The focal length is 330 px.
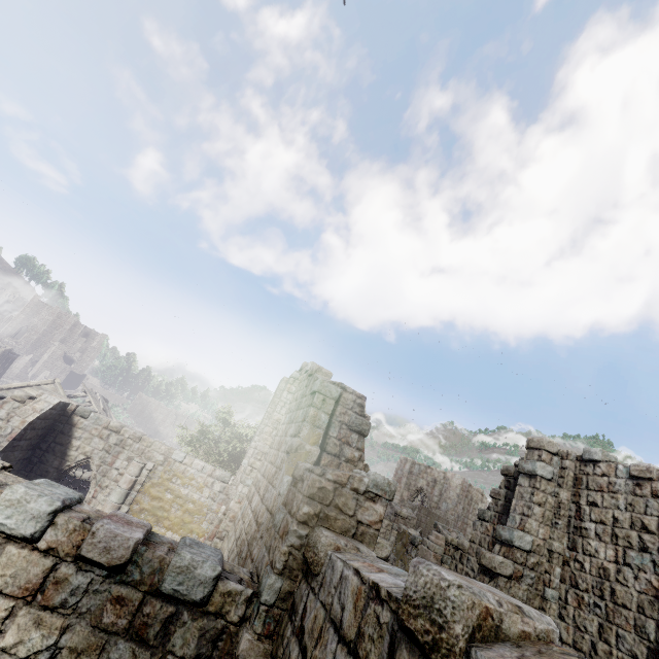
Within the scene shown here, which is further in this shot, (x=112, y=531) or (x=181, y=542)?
(x=181, y=542)

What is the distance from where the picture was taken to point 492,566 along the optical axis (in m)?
10.2

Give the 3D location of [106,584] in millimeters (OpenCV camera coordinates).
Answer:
(-2820, 3224, 4168)

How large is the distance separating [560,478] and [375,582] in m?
11.9

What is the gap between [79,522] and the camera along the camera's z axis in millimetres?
4266

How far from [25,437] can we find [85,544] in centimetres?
1409

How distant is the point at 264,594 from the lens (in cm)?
431

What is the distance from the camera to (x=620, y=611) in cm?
862

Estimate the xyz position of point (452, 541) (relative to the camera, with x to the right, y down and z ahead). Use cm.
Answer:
(547, 940, 1464)

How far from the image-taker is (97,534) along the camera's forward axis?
13.9ft

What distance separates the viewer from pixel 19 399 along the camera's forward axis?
1584 cm

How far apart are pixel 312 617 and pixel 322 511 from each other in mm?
1313

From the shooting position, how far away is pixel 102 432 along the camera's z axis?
1647cm

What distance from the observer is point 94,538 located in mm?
4219

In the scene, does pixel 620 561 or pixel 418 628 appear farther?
pixel 620 561

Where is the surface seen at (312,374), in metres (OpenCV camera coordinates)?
(-0.63, 1.66, 12.23)

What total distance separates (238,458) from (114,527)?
23013mm

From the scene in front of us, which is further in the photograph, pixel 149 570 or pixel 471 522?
pixel 471 522

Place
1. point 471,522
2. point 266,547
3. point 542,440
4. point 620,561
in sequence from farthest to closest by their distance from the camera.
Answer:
1. point 471,522
2. point 542,440
3. point 620,561
4. point 266,547

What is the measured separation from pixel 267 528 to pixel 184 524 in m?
11.8

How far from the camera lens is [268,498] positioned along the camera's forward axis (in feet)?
29.0

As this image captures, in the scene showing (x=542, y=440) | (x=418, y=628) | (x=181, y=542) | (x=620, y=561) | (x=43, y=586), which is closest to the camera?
(x=418, y=628)

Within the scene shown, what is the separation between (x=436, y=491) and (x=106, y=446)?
78.0 ft
